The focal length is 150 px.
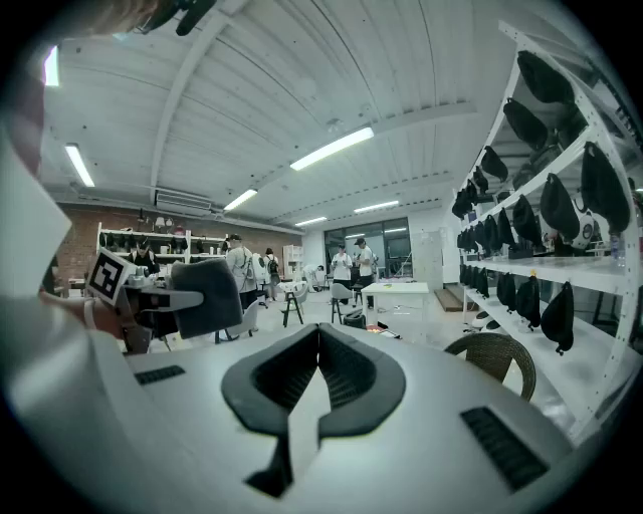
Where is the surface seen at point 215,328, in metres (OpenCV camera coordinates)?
(-0.182, 0.135, 0.213)

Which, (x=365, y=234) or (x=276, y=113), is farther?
(x=365, y=234)

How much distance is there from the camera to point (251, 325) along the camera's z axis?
1388 mm

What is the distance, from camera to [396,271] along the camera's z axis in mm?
4734

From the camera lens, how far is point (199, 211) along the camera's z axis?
315.9 cm

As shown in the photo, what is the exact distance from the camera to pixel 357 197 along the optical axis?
379.4 centimetres

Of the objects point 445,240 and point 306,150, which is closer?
point 306,150

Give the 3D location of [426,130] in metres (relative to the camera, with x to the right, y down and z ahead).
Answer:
(1.518, -1.749, 1.570)

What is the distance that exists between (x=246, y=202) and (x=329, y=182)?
228.7 centimetres

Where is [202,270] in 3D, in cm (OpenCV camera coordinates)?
(-19.7, 3.3, 21.2)

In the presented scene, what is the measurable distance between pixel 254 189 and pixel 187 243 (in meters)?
2.057

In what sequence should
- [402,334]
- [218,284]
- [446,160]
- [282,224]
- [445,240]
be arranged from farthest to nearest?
[282,224] > [445,240] > [446,160] > [402,334] > [218,284]

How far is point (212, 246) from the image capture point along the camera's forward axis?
3.537 m

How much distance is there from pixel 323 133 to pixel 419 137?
4.823 feet

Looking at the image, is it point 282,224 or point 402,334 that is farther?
point 282,224

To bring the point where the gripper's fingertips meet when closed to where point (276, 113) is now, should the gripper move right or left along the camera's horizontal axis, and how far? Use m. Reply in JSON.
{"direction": "left", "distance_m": 0.531}

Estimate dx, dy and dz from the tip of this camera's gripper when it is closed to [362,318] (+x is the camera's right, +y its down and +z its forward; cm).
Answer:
(20.0, 27.0, 56.2)

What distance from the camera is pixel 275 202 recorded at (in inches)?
158.53

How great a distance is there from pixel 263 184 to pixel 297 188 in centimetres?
87.3

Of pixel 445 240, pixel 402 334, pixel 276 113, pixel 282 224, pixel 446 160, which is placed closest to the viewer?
pixel 276 113

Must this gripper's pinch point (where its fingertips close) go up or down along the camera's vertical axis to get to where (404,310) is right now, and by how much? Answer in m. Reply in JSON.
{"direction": "down", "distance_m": 1.229}

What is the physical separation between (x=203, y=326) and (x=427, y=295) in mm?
1881

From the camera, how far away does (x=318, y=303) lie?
3.965 m

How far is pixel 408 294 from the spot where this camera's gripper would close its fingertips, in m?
1.794

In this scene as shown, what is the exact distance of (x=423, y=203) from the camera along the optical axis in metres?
4.273

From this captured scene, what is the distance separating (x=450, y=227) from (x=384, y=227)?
6.979 ft

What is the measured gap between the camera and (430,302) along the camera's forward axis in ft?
10.048
